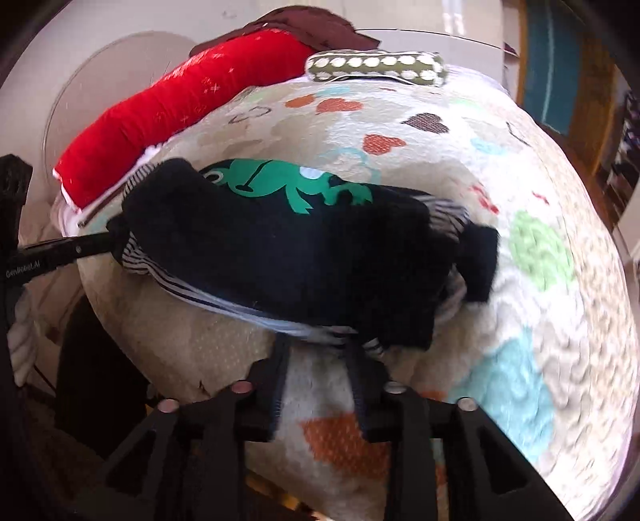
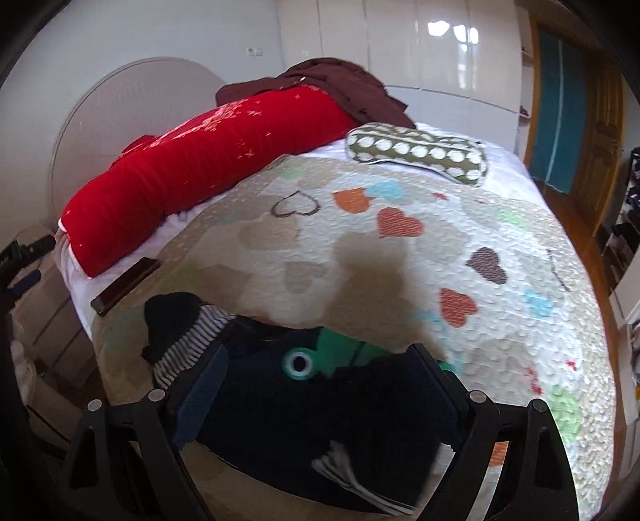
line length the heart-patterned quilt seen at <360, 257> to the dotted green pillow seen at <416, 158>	15.7 inches
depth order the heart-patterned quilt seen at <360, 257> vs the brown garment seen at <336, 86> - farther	the brown garment
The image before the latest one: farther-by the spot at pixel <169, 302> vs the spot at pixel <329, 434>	2.8 inches
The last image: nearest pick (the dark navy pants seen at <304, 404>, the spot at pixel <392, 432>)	the spot at pixel <392, 432>
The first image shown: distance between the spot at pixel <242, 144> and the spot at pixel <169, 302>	10.7 inches
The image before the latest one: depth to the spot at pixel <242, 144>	13.1 inches
